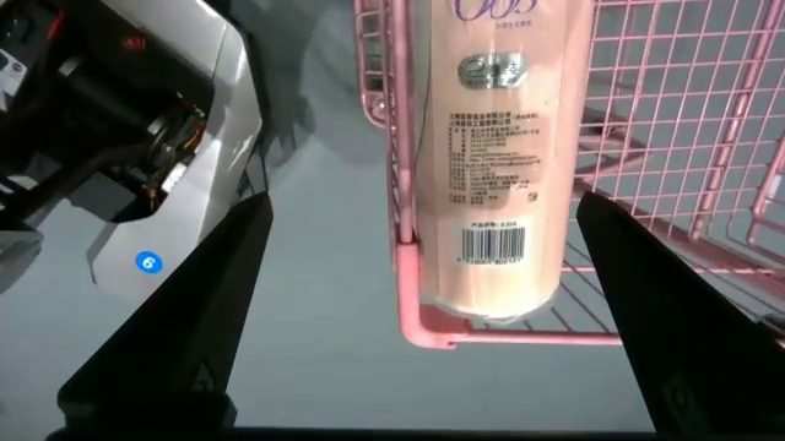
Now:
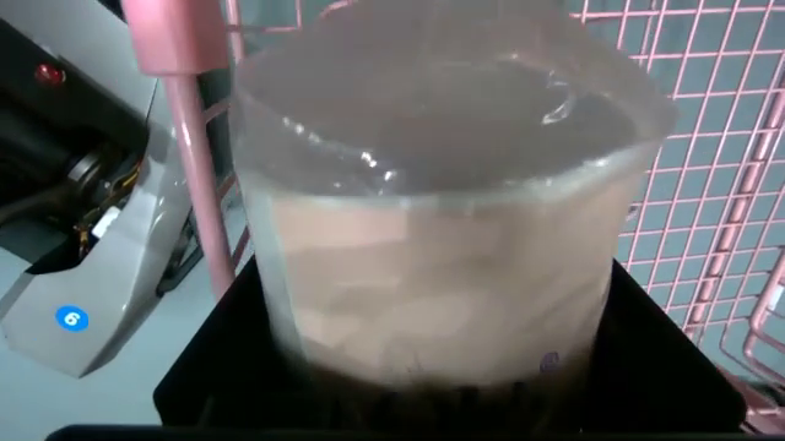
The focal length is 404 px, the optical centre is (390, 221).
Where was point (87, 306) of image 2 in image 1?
[160, 251]
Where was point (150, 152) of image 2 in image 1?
[213, 109]
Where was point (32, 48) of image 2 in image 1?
[119, 21]
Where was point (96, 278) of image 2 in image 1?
[168, 225]
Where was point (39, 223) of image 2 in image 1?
[114, 183]
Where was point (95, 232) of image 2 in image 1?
[164, 187]
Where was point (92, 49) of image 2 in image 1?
[167, 19]
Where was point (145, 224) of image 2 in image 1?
[209, 175]
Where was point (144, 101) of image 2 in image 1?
[208, 63]
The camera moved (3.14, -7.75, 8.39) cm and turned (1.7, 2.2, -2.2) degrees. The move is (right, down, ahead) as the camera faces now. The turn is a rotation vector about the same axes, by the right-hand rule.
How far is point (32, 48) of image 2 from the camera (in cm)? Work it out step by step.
In image 1: (119, 21)
Lens distortion: small
Without the rotation = (119, 21) rotated by (-1.7, -2.2, 2.2) degrees = (108, 20)
Shift in x = 108 - 32 = 76 px
Pixels from centre = 108 - 390 = -282 px
Depth = (focal length * move right - pixels from centre * move ahead) / shift = (404 * 3.14 - (-282) * 8.39) / 76 = (1268.56 - (-2365.98)) / 76 = 3634.54 / 76 = 47.8 cm
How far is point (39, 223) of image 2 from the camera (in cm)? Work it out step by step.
In image 1: (114, 183)
Lens distortion: small
Without the rotation = (114, 183) rotated by (-1.7, -2.2, 2.2) degrees = (93, 183)
Shift in x = 93 - 39 = 54 px
Pixels from centre = 93 - 390 = -297 px
Depth = (focal length * move right - pixels from centre * move ahead) / shift = (404 * 3.14 - (-297) * 8.39) / 54 = (1268.56 - (-2491.83)) / 54 = 3760.39 / 54 = 69.6 cm
